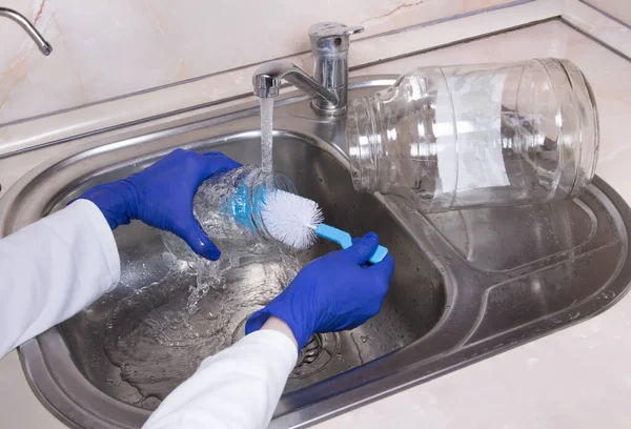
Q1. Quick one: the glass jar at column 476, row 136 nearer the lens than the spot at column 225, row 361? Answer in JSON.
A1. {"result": false}

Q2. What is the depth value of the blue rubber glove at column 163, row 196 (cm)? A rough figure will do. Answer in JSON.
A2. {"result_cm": 104}

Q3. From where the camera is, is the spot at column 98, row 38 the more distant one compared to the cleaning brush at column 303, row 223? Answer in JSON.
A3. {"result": true}

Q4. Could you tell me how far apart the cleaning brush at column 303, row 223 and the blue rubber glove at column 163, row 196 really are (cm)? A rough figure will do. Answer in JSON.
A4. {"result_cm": 16}

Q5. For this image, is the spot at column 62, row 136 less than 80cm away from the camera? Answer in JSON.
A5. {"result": false}

